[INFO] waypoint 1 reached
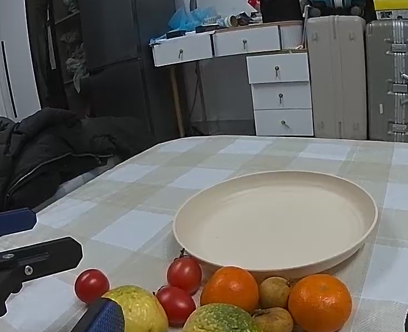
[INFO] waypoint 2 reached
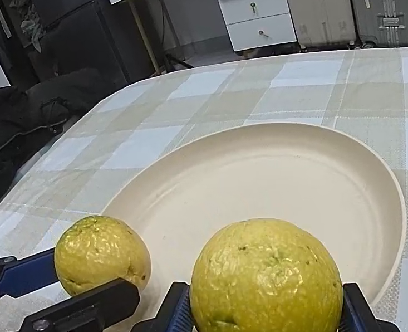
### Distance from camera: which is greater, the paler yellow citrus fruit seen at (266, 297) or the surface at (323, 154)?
The surface at (323, 154).

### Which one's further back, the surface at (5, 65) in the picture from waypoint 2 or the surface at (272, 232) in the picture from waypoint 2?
The surface at (5, 65) in the picture from waypoint 2.

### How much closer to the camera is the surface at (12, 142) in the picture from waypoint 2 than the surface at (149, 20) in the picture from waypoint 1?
198 centimeters.

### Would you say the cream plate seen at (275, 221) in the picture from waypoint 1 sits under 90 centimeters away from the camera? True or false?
True.

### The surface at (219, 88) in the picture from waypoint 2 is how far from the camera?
54 centimeters.

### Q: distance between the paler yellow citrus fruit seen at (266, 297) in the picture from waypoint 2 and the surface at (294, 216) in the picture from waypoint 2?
17 centimeters.

